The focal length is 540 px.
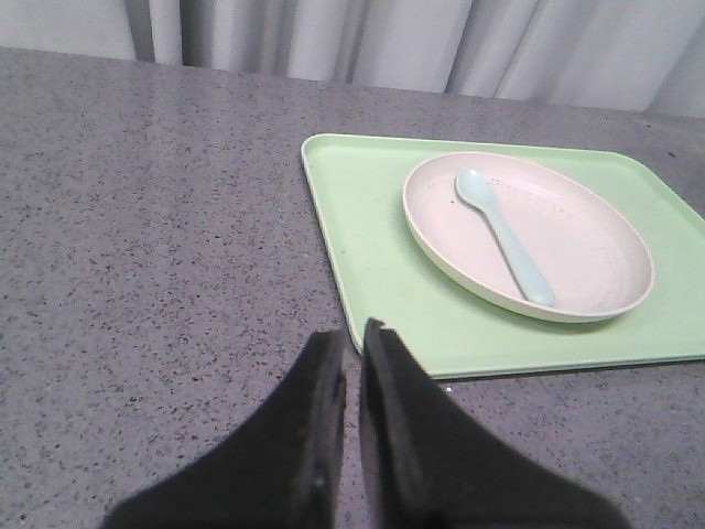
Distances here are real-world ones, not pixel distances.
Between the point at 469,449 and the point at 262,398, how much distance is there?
9.27 inches

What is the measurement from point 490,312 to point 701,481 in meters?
0.150

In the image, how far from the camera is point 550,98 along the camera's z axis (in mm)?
725

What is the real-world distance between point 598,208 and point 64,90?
0.481 meters

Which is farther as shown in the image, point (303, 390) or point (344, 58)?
point (344, 58)

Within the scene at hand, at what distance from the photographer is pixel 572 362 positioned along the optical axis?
339mm

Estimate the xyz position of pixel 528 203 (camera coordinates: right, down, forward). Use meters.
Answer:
(0.156, -0.033, 0.485)

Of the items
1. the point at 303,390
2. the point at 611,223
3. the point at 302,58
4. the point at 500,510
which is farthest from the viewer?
the point at 302,58

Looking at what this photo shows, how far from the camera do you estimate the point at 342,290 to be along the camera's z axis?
34.4 centimetres

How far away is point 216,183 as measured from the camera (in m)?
0.428

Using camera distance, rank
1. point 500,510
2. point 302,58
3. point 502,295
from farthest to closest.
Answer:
point 302,58 → point 502,295 → point 500,510

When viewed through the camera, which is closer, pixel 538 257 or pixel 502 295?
pixel 502 295

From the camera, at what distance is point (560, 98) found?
2.389 ft

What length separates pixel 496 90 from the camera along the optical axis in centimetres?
68.9

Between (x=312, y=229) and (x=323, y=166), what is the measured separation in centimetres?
8.7

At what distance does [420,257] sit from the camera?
0.406 meters

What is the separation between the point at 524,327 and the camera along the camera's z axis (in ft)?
1.215

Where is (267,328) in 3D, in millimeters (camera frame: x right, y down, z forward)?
(-52, 54, 327)

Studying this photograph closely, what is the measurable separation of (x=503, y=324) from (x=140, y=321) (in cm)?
23.2

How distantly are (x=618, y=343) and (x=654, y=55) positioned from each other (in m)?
0.493

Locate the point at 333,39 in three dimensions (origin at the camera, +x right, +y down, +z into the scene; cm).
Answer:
(-2.2, -22.2, 59.9)

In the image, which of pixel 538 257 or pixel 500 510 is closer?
pixel 500 510

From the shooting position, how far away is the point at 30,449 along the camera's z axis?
24.7 centimetres
